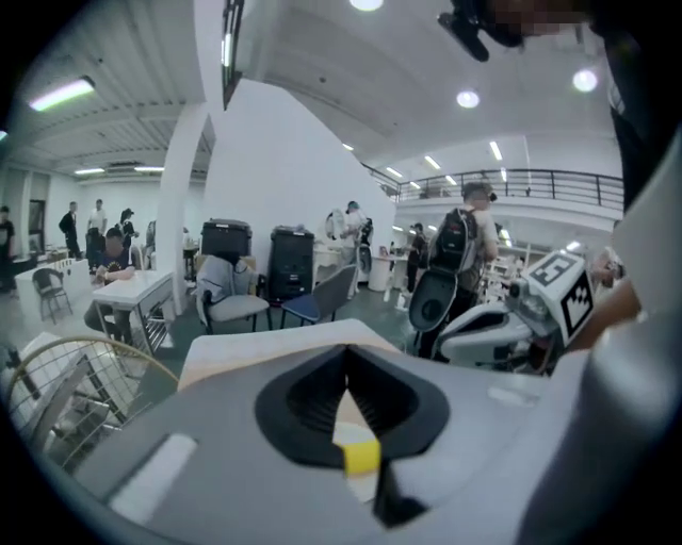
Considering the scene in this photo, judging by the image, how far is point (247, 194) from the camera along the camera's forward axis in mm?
2123

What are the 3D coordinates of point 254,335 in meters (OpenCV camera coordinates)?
(-0.287, 0.228, 0.457)

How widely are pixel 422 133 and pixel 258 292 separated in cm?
728.1

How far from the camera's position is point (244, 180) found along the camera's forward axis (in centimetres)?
204.5

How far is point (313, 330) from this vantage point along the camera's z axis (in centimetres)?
55.8

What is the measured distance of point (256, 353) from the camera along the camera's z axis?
1.264 feet

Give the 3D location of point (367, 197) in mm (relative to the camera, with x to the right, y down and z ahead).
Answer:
(547, -1532, 3396)

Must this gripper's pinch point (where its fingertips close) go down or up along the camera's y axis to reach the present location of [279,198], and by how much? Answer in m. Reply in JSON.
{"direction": "up", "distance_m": 1.157}

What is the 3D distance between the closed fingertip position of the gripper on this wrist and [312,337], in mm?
460

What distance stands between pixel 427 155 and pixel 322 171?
20.190ft

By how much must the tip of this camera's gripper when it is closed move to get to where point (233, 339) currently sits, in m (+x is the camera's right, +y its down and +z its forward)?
(-0.345, 0.175, 0.306)

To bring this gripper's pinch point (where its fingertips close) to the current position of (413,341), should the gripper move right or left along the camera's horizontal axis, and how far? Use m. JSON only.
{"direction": "right", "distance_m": 0.837}

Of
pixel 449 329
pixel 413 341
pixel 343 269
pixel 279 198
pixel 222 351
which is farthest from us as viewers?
pixel 279 198

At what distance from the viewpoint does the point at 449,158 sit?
5.472 metres

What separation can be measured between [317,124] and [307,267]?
2.706 metres

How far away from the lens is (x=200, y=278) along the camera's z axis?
2.816ft

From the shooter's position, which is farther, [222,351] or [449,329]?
[222,351]

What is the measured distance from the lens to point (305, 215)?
2722 mm

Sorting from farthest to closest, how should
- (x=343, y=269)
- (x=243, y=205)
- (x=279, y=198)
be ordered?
(x=279, y=198), (x=243, y=205), (x=343, y=269)

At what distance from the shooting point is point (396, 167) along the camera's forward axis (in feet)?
24.048

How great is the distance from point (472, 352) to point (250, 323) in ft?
6.141

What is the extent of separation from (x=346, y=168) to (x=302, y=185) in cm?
106.4

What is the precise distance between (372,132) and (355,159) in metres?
4.067

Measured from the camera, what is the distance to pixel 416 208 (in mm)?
5031

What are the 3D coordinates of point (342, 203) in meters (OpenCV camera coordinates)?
(0.000, -1.245, 3.085)

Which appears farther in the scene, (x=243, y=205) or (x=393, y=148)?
(x=393, y=148)

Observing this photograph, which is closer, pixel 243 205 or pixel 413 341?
pixel 413 341
